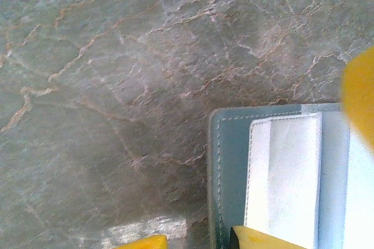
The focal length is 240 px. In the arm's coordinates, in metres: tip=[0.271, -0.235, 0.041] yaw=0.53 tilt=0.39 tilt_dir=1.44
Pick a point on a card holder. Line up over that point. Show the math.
Card holder: pixel (272, 174)
Spot straight below the gripper: (184, 209)
Offset right in the picture: about 0.045 m
Offset up in the picture: about 0.016 m
Picture right, in the arm's axes = (cos(yaw), sin(yaw)) = (cos(0.53), sin(0.53)) = (0.863, 0.506)
Picture up, in the arm's axes = (-sin(yaw), cos(yaw)) = (-0.506, 0.863)
Move = offset right * picture right + offset up * picture up = 0.045 * (0.863, 0.506) + 0.016 * (-0.506, 0.863) = (0.031, 0.037) m
Target = tip + move = (0.271, -0.235) + (0.031, 0.037) = (0.302, -0.198) m
Distance to move = sqrt(0.031^2 + 0.037^2) = 0.048 m
Lined up before moving (within 0.02 m)? 0.048 >= 0.02, so no
